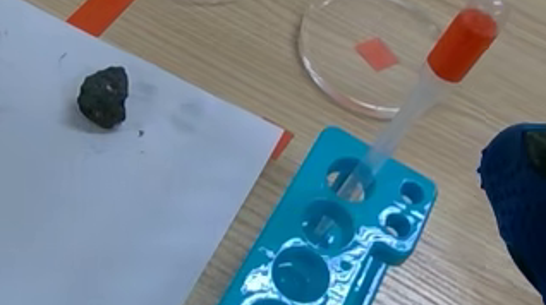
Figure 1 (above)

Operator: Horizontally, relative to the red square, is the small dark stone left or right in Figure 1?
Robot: left
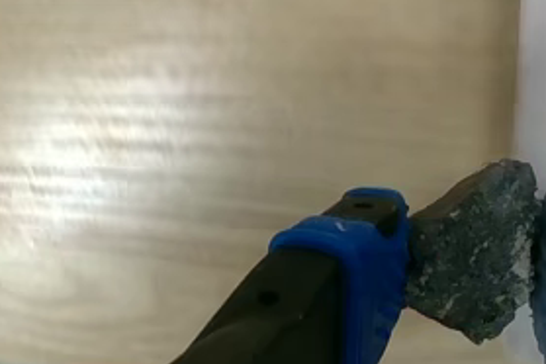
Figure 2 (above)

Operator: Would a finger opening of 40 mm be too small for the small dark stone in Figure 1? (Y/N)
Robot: N
